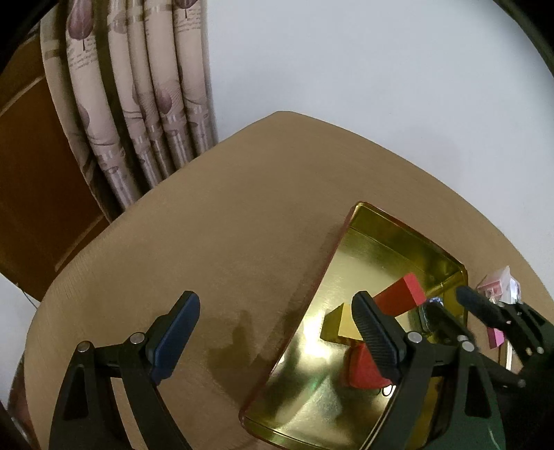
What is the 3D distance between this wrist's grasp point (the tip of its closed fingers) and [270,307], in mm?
86

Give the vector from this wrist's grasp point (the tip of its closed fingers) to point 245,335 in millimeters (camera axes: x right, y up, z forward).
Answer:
(-29, -62, 58)

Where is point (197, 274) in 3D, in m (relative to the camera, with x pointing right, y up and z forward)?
(-0.086, -0.044, 0.221)

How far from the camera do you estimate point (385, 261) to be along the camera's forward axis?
9.59 inches

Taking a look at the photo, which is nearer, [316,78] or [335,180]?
[335,180]

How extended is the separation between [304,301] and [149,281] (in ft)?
0.568

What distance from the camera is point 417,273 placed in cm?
23.6

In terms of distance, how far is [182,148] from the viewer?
659 mm

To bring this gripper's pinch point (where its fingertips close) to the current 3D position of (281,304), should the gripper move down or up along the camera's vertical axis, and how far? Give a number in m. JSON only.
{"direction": "down", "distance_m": 0.036}

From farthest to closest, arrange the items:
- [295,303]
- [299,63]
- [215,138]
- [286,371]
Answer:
[215,138], [299,63], [295,303], [286,371]

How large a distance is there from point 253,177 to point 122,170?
0.490 metres

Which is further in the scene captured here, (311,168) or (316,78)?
(316,78)

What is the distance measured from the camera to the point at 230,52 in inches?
17.44

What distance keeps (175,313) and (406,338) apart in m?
0.098

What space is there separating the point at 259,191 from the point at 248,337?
0.194 m

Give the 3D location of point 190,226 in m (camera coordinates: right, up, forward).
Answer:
(-0.109, 0.009, 0.256)

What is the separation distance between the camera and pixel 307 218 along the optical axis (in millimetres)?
278

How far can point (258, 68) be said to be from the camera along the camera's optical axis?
1.485 feet

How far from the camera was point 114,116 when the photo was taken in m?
0.425

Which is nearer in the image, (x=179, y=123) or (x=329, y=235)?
(x=329, y=235)

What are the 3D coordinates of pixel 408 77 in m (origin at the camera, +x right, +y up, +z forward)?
(0.268, 0.319, 0.287)

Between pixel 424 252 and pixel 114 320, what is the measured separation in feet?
1.231

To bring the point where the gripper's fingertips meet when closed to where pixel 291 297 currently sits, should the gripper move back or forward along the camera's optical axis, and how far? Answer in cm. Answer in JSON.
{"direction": "forward", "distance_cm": 8.4}

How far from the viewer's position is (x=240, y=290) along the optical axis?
215mm

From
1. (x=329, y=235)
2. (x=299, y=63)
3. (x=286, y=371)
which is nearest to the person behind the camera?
(x=286, y=371)

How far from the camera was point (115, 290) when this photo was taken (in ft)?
0.639

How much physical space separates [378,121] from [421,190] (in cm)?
18.4
